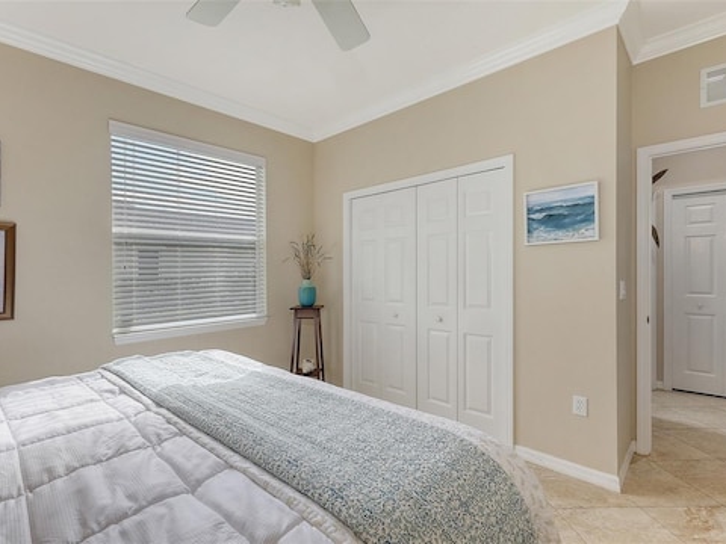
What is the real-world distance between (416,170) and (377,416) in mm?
2276

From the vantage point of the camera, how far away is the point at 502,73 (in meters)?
2.66

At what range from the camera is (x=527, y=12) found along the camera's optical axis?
88.5 inches

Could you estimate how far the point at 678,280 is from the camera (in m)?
4.24

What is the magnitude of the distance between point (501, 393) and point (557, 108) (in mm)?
1854

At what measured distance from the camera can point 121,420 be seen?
1252mm

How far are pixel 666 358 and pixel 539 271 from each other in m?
2.85

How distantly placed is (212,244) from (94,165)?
38.6 inches

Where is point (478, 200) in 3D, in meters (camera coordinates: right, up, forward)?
(0.80, 0.51, 2.80)

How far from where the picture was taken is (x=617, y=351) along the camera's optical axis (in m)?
2.27

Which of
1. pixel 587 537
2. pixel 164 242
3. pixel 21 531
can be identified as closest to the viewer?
pixel 21 531

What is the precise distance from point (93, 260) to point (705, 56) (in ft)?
13.2

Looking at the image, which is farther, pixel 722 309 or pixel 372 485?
pixel 722 309

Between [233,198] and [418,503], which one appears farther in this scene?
[233,198]

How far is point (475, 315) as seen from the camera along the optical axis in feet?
9.20

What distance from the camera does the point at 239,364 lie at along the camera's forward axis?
6.23 feet

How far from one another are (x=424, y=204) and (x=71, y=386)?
251cm

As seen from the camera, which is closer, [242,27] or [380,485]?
[380,485]

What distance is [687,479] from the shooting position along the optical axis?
239cm

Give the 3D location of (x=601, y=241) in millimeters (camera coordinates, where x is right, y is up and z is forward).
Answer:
(1345, 177, 2305)

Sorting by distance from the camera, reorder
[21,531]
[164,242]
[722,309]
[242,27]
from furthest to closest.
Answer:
[722,309], [164,242], [242,27], [21,531]

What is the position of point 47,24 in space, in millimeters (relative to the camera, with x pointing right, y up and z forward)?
(-1832, 1433, 2098)

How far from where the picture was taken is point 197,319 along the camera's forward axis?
299 cm
